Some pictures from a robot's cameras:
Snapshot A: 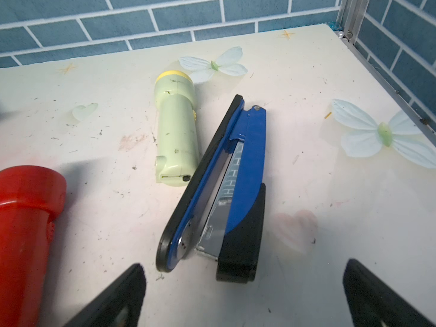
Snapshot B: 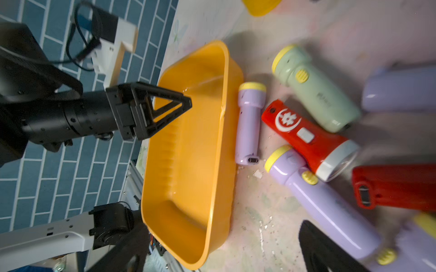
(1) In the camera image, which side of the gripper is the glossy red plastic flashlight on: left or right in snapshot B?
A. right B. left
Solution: A
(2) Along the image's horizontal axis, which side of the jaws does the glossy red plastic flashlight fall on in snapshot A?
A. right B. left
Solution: B
